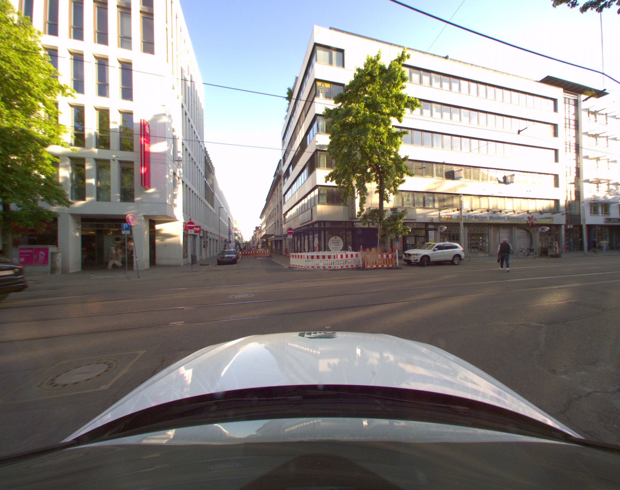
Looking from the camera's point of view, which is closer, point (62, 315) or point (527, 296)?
point (62, 315)

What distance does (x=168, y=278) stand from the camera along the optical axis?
1261 cm

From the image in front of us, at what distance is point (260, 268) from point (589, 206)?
42661mm

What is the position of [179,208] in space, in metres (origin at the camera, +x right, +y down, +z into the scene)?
(-11.70, -2.96, 20.04)

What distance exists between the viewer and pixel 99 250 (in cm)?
1839

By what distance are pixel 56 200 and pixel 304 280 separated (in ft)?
49.2

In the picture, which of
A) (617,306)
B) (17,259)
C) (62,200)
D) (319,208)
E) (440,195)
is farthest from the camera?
(440,195)

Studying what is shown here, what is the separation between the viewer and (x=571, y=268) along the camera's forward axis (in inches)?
499

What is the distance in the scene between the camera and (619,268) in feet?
40.4

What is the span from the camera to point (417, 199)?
2365 centimetres

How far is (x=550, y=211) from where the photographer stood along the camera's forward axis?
1061 inches

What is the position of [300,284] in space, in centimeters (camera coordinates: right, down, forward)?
(-56, 162, 929)

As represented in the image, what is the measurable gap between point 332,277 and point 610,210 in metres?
44.8

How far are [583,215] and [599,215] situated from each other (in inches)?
130

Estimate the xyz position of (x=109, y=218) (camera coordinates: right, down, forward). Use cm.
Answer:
(-1577, -191, 1785)

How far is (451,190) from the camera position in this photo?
78.3 feet

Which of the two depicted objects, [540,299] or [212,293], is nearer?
[540,299]

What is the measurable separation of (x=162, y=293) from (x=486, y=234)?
99.8 feet

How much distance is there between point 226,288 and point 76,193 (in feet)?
56.6

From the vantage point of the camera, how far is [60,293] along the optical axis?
28.0ft

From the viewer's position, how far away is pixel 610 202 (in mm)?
31511

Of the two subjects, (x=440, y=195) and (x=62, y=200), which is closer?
(x=62, y=200)

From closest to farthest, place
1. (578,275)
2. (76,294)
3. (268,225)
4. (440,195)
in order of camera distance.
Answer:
(76,294) → (578,275) → (440,195) → (268,225)
